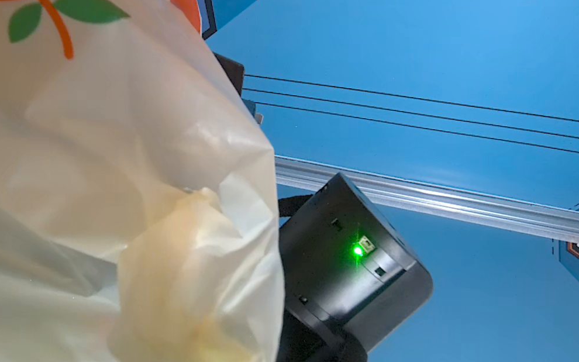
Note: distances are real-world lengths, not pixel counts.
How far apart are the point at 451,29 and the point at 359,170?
1.266 ft

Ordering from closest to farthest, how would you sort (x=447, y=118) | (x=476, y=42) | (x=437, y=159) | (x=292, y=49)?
(x=476, y=42)
(x=292, y=49)
(x=447, y=118)
(x=437, y=159)

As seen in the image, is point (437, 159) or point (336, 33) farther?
point (437, 159)

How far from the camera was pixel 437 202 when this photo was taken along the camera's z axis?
87.6 cm

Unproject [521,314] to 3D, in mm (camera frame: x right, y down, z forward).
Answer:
(429, 240, 821)

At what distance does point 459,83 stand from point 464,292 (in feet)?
1.36

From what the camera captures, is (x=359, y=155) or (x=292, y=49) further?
(x=359, y=155)

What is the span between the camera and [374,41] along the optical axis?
0.56m

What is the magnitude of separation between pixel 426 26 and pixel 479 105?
0.17m

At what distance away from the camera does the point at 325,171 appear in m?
0.88

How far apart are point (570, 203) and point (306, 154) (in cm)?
49.4

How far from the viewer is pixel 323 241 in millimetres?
198

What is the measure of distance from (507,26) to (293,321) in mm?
455

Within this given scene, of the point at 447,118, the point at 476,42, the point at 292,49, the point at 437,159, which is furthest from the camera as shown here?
the point at 437,159

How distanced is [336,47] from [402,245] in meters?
0.43

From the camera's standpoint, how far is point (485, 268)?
2.794ft

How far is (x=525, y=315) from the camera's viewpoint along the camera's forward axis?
822 mm

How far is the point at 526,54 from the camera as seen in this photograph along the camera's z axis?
544 millimetres

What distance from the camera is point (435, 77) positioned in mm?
603

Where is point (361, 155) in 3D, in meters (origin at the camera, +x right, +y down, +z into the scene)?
(0.134, -0.045, 0.825)

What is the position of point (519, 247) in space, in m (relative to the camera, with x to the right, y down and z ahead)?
(0.446, 0.128, 0.871)

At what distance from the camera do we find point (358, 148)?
804 mm

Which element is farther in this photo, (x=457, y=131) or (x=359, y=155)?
(x=359, y=155)
